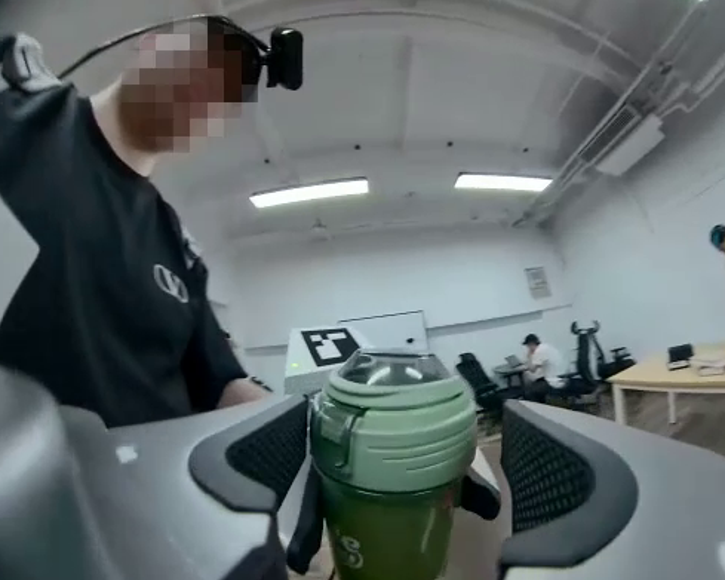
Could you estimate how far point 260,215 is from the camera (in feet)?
11.184

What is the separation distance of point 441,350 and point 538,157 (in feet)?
10.428

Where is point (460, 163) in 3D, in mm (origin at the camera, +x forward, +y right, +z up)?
(2523, 1231, 1682)

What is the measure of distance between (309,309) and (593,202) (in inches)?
188.83

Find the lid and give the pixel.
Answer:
[392,422]

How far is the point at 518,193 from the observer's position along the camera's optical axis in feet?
9.570

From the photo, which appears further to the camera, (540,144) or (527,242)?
(527,242)

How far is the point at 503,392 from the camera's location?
2.418 m

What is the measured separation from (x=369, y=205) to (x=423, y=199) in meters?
0.826

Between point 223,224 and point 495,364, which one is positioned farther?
point 223,224

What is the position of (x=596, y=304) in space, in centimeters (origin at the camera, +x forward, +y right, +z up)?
(237.5, 368.7, -22.7)

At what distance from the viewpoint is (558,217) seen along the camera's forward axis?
9.984 ft

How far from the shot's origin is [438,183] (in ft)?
9.409

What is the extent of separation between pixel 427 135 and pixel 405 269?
191.9 centimetres

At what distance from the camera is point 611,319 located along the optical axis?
208.0 centimetres

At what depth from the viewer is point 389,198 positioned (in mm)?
3174

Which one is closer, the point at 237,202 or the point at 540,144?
the point at 540,144

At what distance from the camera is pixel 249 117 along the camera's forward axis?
192.6 cm
